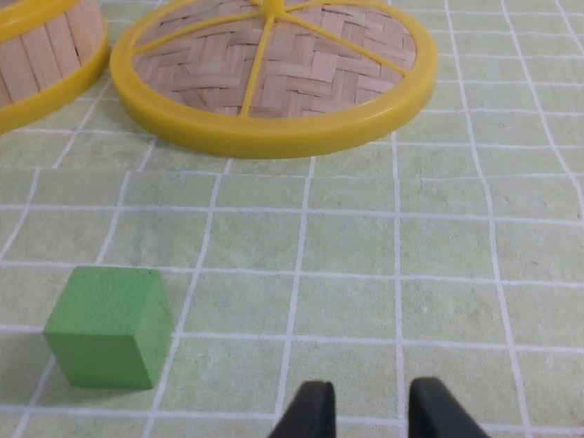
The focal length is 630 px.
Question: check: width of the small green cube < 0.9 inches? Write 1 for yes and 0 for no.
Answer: 0

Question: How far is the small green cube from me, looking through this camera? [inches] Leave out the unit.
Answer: 9.2

